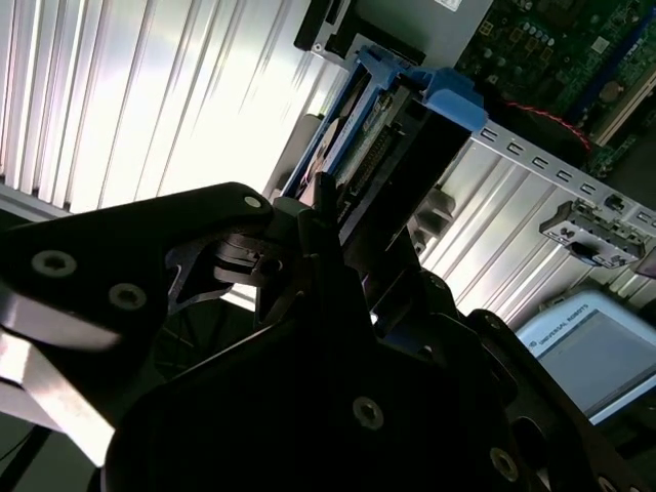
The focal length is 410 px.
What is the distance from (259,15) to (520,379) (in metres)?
0.408

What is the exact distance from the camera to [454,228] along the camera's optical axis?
1.657 feet

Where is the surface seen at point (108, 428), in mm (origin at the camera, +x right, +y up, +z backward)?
(-33, -28, -61)

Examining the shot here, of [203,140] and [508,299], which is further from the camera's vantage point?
[508,299]

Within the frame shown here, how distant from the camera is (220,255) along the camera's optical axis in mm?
105

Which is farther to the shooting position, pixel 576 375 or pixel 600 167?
pixel 576 375

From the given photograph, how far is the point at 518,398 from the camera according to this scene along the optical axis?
102mm

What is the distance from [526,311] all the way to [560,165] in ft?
1.097

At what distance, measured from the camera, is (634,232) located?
366mm

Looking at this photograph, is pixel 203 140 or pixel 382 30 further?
pixel 203 140

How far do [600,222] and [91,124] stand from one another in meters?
0.531

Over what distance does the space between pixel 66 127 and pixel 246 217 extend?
0.469m

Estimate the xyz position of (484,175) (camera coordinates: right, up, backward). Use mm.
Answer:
(184, 80, -471)

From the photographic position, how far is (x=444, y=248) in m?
0.520

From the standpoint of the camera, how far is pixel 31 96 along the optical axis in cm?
44.3

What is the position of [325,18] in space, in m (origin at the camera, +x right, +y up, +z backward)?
(-0.001, 0.139, -0.249)

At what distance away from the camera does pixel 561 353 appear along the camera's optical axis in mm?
555

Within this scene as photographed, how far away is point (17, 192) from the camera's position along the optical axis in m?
0.501

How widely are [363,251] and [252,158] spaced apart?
0.368m

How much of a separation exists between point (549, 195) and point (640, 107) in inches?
4.77

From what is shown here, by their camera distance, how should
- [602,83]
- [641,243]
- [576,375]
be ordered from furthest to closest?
[576,375]
[602,83]
[641,243]

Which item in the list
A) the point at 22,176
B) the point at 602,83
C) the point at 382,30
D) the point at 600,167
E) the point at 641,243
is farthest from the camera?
the point at 22,176

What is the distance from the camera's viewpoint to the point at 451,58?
10.54 inches
